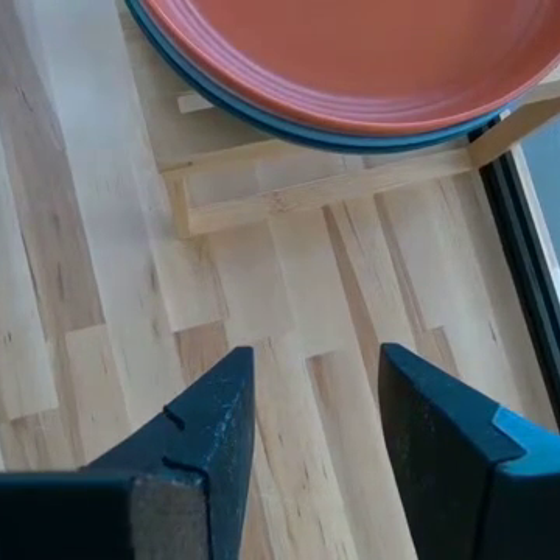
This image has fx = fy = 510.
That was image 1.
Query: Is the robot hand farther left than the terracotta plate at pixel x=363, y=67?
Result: Yes.
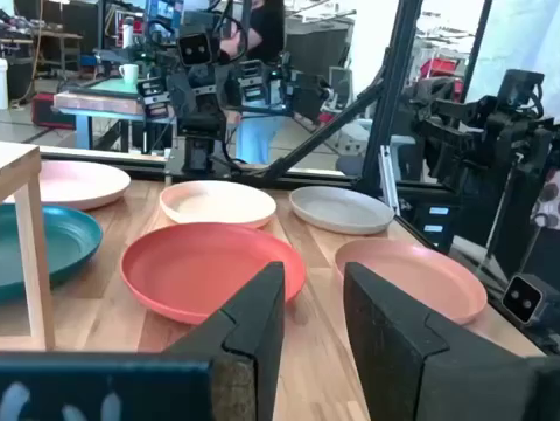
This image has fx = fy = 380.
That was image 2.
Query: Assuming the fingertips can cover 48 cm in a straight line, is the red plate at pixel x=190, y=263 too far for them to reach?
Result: No.
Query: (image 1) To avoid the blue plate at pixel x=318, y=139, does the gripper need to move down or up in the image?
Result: Down.
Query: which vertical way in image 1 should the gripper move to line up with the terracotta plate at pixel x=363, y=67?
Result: Up.
